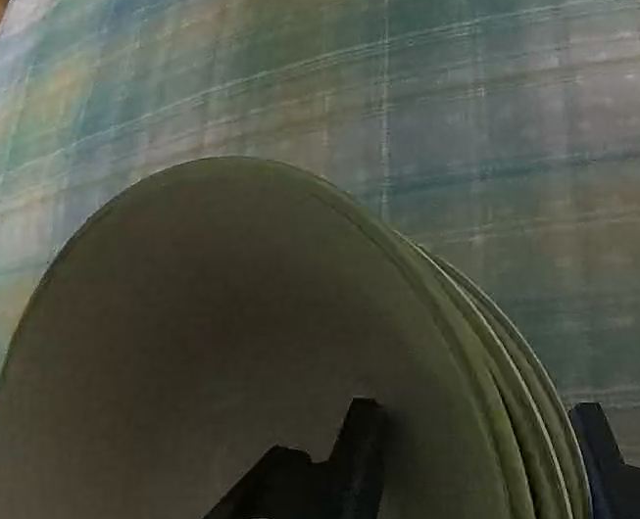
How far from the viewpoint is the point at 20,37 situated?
38.2 cm

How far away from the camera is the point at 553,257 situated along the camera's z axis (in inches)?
6.43

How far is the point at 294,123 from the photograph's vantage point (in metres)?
0.223

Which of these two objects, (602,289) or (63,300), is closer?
(63,300)

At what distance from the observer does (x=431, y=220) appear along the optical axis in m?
0.185

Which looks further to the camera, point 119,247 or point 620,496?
point 119,247

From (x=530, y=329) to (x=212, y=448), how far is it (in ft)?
0.302

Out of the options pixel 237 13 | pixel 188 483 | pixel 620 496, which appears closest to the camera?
pixel 620 496

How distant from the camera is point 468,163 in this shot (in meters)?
0.184

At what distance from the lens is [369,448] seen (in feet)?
0.333

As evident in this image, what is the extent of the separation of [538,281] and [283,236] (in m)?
0.093

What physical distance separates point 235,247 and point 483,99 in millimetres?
114

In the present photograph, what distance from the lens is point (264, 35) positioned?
0.809ft

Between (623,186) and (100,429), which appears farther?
(623,186)

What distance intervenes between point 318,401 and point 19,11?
0.424 metres

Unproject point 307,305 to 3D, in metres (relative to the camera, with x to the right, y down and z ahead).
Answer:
(-0.002, 0.008, 0.113)

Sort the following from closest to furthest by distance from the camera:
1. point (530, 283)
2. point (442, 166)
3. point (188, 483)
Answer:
point (188, 483)
point (530, 283)
point (442, 166)

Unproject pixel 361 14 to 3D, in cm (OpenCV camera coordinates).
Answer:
(1.2, -9.6, 22.3)

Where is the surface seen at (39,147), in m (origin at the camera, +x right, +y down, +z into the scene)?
(-0.164, -0.062, 0.318)

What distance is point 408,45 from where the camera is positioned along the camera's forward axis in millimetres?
208

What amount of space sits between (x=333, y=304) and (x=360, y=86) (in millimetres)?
128

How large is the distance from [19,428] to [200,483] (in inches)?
1.84

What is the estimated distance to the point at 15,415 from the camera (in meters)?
0.125
